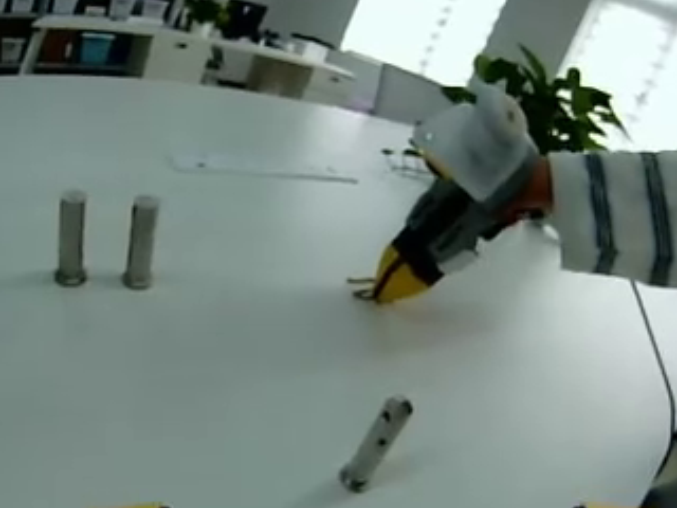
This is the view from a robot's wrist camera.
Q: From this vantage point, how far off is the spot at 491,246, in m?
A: 0.666
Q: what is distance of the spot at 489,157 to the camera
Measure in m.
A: 0.288
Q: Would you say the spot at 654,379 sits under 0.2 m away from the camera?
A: no
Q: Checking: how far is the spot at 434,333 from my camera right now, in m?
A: 0.385
